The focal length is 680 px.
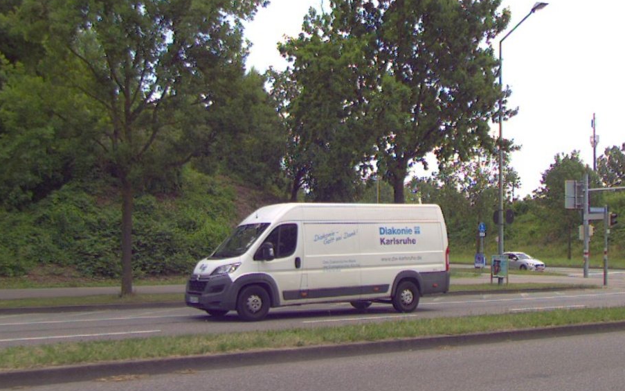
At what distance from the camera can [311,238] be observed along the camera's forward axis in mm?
15151

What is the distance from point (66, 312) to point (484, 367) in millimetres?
9921

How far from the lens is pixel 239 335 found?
8.04 m

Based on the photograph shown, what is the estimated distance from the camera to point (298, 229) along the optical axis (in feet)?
49.3

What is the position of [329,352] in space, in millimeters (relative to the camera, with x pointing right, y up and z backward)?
(206, -1798, -8053)

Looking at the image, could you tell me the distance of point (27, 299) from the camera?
16.7 m

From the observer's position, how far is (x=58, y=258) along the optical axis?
24.8m

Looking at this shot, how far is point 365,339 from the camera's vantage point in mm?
8538

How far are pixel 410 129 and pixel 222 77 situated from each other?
22.8ft

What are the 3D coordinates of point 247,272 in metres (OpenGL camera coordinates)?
(-1.36, -1.54, -14.18)

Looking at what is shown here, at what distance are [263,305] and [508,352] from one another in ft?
28.1

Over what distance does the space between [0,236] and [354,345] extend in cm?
2029

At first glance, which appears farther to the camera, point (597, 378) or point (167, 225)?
point (167, 225)

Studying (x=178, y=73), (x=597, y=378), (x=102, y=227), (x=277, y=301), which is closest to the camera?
(x=597, y=378)

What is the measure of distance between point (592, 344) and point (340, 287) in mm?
6832

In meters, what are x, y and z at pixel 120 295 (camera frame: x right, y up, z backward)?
(-5.12, -2.56, -17.92)

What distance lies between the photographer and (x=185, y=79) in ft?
60.5

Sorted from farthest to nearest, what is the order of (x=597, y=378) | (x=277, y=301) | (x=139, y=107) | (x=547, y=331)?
1. (x=139, y=107)
2. (x=277, y=301)
3. (x=547, y=331)
4. (x=597, y=378)

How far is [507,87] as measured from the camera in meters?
23.0

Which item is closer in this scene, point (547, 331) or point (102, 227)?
point (547, 331)

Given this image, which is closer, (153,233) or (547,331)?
(547,331)

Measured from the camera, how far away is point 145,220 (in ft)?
93.2

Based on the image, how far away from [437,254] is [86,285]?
10.9 m
